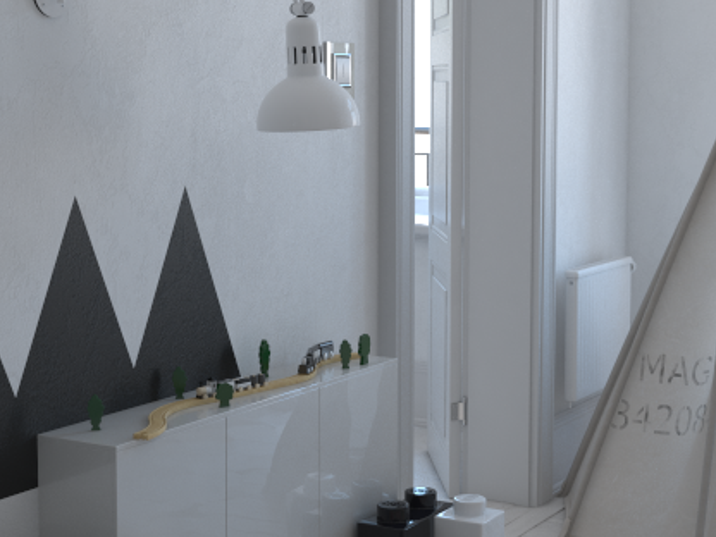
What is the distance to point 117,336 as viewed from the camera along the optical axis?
2.88 metres

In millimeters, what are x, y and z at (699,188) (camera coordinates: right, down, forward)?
(942, -220, 4162)

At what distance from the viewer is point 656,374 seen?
13.6 ft

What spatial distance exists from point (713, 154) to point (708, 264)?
1.00ft

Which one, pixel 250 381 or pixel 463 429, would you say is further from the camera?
pixel 463 429

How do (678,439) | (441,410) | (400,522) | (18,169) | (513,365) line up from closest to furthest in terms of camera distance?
(18,169)
(400,522)
(678,439)
(513,365)
(441,410)

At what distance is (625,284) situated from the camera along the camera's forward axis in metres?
4.88

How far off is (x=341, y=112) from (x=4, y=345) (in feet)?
2.47

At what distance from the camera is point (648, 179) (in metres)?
5.06

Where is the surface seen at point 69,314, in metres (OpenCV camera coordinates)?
(-0.51, 0.08, 2.76)

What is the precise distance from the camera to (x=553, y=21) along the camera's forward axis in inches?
173

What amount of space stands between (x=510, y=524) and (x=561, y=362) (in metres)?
0.61

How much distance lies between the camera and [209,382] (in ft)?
9.80

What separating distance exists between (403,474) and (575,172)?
1.36m

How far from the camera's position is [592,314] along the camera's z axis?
4.65 m

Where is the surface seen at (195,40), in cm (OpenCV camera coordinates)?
(-32, -45, 302)

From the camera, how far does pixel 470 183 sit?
4489 mm

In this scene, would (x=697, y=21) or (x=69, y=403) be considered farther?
(x=697, y=21)

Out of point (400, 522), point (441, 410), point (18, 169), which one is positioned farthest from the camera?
point (441, 410)

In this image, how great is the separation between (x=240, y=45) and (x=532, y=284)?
1.57 m

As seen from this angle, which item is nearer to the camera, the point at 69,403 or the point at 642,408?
the point at 69,403

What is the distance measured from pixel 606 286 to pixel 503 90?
75cm

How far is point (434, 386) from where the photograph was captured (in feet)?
16.3
